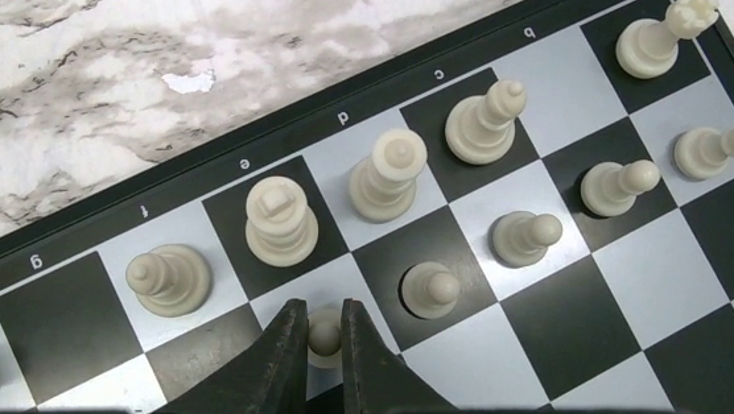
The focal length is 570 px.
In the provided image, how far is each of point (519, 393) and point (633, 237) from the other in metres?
0.057

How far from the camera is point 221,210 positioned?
161 mm

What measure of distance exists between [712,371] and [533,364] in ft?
0.176

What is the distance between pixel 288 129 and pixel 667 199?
11.5cm

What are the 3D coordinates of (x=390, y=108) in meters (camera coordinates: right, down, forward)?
(0.007, -0.029, 0.171)

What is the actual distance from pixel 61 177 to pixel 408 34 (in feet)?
0.395

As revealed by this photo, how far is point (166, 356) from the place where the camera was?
0.501 ft

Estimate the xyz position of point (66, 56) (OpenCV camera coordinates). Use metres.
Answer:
(-0.096, -0.048, 0.183)

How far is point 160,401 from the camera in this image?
151mm

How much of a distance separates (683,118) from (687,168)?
0.66 inches

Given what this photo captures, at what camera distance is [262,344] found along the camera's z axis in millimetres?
107

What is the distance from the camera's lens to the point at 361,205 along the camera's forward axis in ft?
0.519

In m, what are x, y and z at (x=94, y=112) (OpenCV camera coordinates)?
(-0.086, -0.030, 0.180)

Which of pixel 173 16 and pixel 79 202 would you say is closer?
pixel 79 202

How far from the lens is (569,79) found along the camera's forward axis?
178 millimetres

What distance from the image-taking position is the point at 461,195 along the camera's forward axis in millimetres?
168

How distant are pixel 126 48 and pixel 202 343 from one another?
10.0 centimetres

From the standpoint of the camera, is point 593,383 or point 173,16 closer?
point 593,383

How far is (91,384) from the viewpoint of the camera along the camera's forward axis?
150mm

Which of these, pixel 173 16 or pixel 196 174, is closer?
pixel 196 174

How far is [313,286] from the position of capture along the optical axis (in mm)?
159
